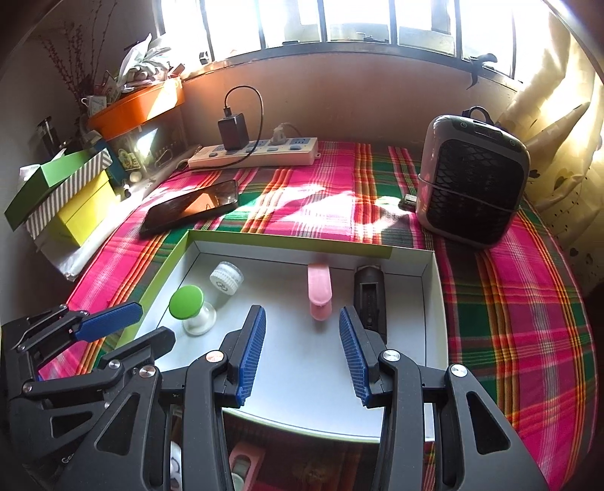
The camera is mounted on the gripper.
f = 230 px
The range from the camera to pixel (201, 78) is 42.2 centimetres.
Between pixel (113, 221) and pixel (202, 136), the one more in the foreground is pixel (113, 221).
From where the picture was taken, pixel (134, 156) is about 42.0 centimetres away.
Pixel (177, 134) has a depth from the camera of 49.5 centimetres.
